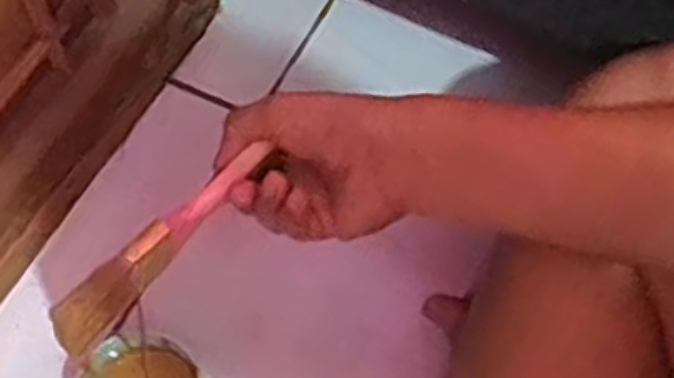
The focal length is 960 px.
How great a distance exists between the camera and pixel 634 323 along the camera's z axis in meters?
0.49

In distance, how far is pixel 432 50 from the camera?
794 millimetres

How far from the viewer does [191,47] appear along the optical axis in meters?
0.78

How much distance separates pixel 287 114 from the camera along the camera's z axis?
536mm

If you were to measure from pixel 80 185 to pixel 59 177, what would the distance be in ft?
0.07

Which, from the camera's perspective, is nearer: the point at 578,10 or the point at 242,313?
the point at 578,10

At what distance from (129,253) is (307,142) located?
0.11m

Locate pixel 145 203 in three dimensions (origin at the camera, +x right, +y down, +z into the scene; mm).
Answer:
(-144, 11, 725)

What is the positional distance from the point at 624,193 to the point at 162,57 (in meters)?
0.43

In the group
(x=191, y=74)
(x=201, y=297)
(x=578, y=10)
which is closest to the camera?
(x=578, y=10)

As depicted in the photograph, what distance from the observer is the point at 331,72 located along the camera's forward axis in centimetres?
78.3

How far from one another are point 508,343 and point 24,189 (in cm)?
36.0

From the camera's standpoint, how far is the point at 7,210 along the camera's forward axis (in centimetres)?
67.3

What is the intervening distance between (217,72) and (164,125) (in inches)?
2.45

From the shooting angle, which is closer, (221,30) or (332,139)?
(332,139)

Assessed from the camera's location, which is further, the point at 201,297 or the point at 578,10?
the point at 201,297

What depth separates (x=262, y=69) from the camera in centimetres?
78.3

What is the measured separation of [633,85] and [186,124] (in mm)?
365

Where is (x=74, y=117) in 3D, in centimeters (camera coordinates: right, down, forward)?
(-19.4, -5.3, 70.5)

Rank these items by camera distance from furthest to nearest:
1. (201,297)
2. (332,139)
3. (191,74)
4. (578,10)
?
(191,74) → (201,297) → (578,10) → (332,139)

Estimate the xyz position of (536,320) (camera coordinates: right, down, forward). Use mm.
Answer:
(105, 69, 521)

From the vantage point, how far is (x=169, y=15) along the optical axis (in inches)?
29.49

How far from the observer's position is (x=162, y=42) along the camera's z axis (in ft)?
2.48
